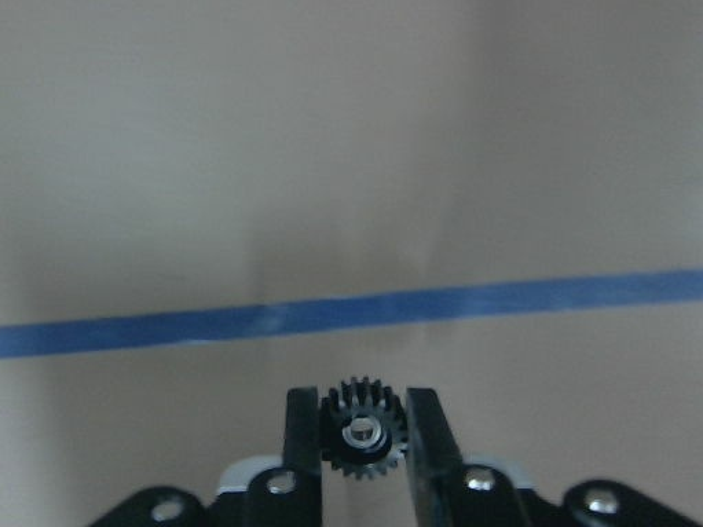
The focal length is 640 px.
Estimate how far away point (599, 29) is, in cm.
17.9
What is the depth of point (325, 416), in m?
0.146
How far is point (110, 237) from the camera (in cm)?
18.8
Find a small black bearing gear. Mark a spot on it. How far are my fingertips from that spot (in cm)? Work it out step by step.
Where the fingertips would meet: at (361, 428), depth ≈ 16.0 cm
Small black bearing gear: at (361, 413), depth ≈ 14.4 cm
Forward = object depth − fingertip depth = 14.4 − 16.0 = -1.6 cm
Right of the fingertips ≈ -0.1 cm
Down from the fingertips ≈ -0.9 cm
Distance = √(forward² + right² + down²) = √((-1.6)² + (-0.1)² + (-0.9)²) = 1.8 cm
